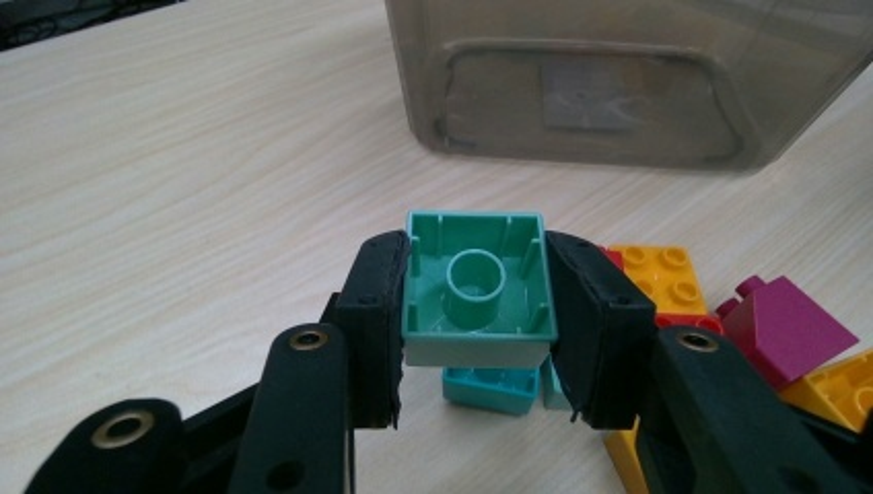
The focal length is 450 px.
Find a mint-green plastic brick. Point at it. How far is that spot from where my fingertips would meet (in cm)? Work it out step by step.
Where the fingertips would meet: pixel (474, 276), depth ≈ 11.4 cm
Mint-green plastic brick: pixel (468, 299), depth ≈ 9.2 cm
Forward = object depth - fingertip depth = 9.2 - 11.4 = -2.2 cm
Right of the fingertips ≈ -0.3 cm
Down from the fingertips ≈ 0.3 cm
Total distance = sqrt(forward^2 + right^2 + down^2) = sqrt((-2.2)^2 + (-0.3)^2 + 0.3^2) = 2.2 cm
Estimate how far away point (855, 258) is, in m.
0.20
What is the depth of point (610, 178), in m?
0.24
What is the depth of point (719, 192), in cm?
22.9
